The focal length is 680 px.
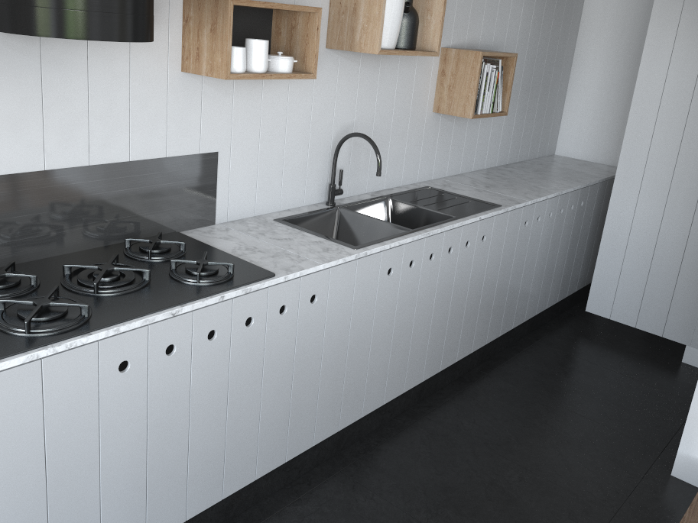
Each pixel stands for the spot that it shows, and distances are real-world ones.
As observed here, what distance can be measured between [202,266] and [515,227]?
6.45 feet

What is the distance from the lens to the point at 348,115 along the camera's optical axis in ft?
10.3

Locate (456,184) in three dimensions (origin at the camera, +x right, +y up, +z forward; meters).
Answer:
(0.61, 0.44, 3.83)

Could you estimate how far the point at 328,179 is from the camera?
317cm

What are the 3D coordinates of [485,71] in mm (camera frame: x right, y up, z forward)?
(707, 996, 3523)

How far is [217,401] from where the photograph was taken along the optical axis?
2.17 metres

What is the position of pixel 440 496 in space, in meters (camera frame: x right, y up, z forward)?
(0.35, -0.90, 2.67)

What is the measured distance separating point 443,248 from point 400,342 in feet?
1.50

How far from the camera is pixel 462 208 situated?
3.32 m

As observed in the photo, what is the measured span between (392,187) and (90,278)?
1908 mm

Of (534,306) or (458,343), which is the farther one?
(534,306)

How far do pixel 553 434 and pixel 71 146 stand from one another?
7.87ft

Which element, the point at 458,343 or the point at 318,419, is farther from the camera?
the point at 458,343

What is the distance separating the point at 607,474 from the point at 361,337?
1200 millimetres

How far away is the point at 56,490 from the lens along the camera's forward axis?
70.1 inches

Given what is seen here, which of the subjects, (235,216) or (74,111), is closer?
(74,111)

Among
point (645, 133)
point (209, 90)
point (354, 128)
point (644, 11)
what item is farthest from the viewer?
point (644, 11)

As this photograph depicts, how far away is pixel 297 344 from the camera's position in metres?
2.41

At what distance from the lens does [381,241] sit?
106 inches

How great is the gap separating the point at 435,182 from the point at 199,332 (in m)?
2.15

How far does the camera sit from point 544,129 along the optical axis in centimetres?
486

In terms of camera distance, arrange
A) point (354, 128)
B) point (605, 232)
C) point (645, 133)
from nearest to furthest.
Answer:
point (354, 128) → point (645, 133) → point (605, 232)

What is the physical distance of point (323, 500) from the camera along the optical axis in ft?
8.43
